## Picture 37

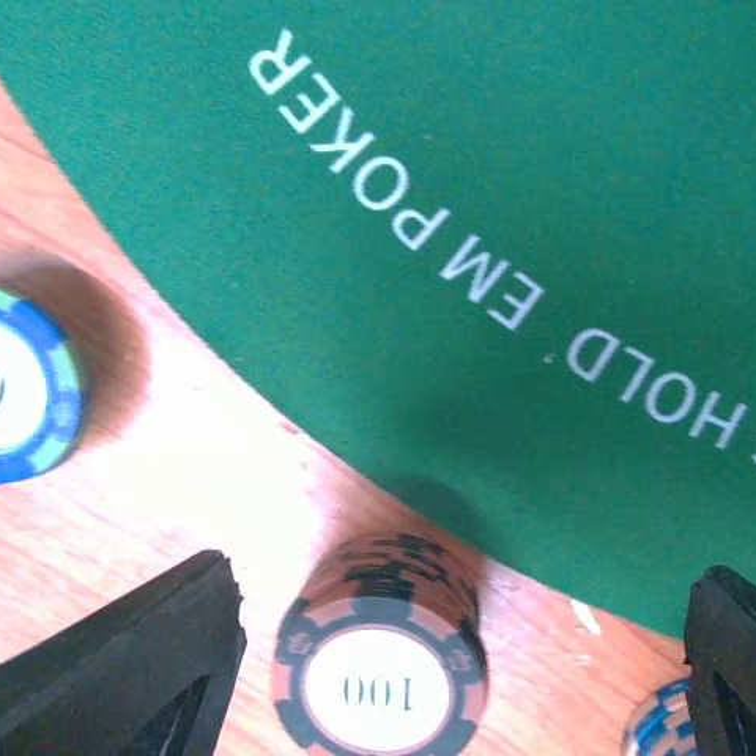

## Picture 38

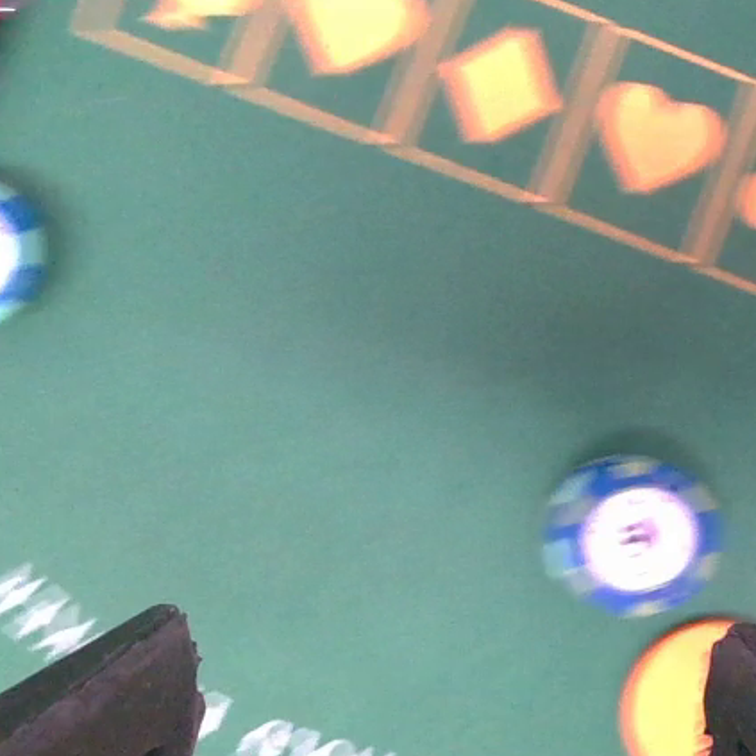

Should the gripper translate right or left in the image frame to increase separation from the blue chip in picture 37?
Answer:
right
